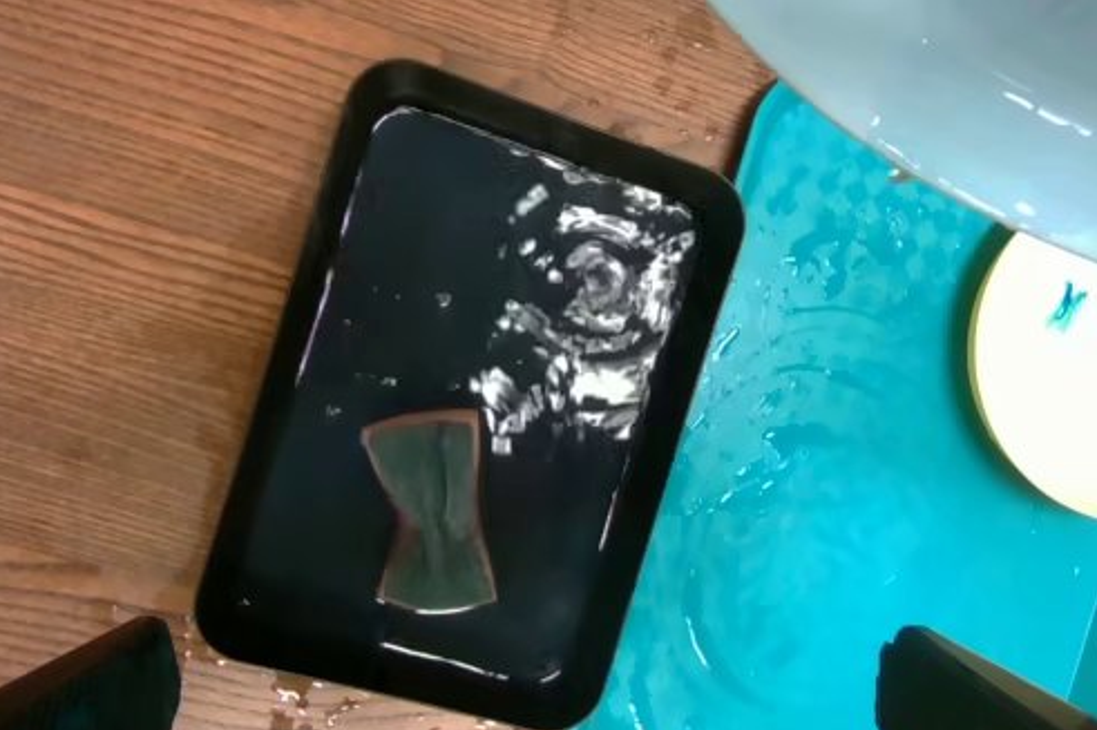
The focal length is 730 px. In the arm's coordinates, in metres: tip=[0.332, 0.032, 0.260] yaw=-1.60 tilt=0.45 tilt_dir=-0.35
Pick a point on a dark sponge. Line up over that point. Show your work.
Dark sponge: at (432, 514)
Going straight down, the gripper lands at: (446, 460)
Offset right in the picture ≈ -0.006 m
Offset up in the picture ≈ -0.025 m
Picture right, in the arm's axes = (cos(yaw), sin(yaw)) = (cos(-1.60), sin(-1.60)) = (-0.029, -1.000)
Picture up, in the arm's axes = (-sin(yaw), cos(yaw)) = (1.000, -0.029)
Move = offset right * picture right + offset up * picture up = -0.006 * (-0.029, -1.000) + (-0.025) * (1.000, -0.029) = (-0.025, 0.007) m
Goal = tip + move = (0.332, 0.032) + (-0.025, 0.007) = (0.307, 0.039) m
Length of the move = sqrt((-0.025)^2 + 0.007^2) = 0.026 m
Lined up before moving (within 0.02 m)? 0.026 >= 0.02, so no
